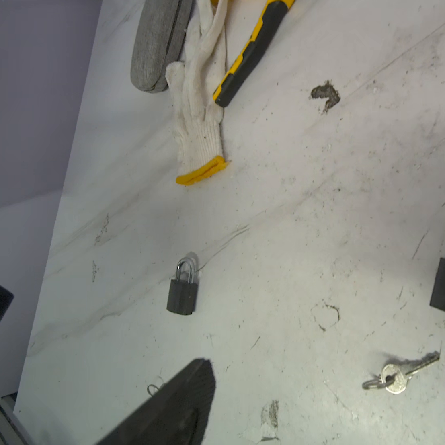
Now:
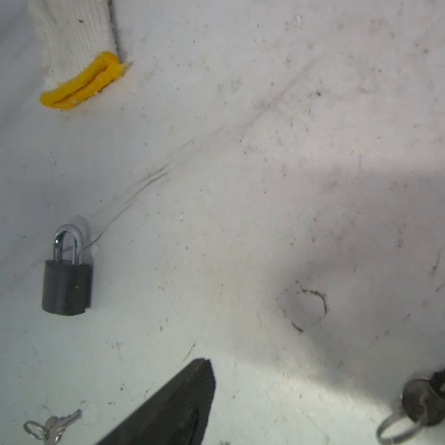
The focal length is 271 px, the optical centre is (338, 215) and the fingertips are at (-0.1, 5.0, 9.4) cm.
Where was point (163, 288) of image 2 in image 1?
[242, 301]
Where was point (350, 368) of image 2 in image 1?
[352, 354]
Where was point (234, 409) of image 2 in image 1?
[282, 379]
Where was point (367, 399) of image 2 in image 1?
[361, 374]
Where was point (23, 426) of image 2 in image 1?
[147, 389]
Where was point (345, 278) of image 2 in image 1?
[350, 299]
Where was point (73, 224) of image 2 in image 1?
[189, 257]
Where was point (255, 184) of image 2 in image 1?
[301, 239]
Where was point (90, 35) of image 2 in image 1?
[209, 145]
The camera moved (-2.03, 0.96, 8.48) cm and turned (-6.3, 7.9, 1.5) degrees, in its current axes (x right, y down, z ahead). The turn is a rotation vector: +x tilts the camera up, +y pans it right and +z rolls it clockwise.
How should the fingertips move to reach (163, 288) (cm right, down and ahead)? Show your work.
Same point in image 1: (242, 301)
Lens distortion: small
Corrected for the turn = (242, 301) rotated by (6.3, -7.9, -1.5) degrees = (203, 276)
Disparity in x = 203 - 163 = 40 px
Pixels from centre = 203 - 338 = -135 px
Depth = (focal length * move right - pixels from centre * move ahead) / disparity = (271 * (-2.03) - (-135) * 8.48) / 40 = (-550.13 - (-1144.8)) / 40 = 594.67 / 40 = 14.9 cm
Right of the camera: about -9.7 cm
Down from the camera: about 3.7 cm
From the fingertips = (right, down, depth) - fingertips = (-9.7, 3.7, 14.9) - (-0.1, 5.0, 9.4) = (-9.6, -1.3, 5.5) cm
Would closing now pinch that exact spot? no
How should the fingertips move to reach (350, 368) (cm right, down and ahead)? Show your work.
Same point in image 1: (352, 354)
Lens distortion: small, but non-square pixels can throw off triangulation
Estimated depth: about 11.3 cm
Right of the camera: about 0.5 cm
Down from the camera: about 6.0 cm
From the fingertips = (right, down, depth) - fingertips = (0.5, 6.0, 11.3) - (-0.1, 5.0, 9.4) = (0.6, 1.0, 1.9) cm
Would closing now pinch that exact spot? maybe
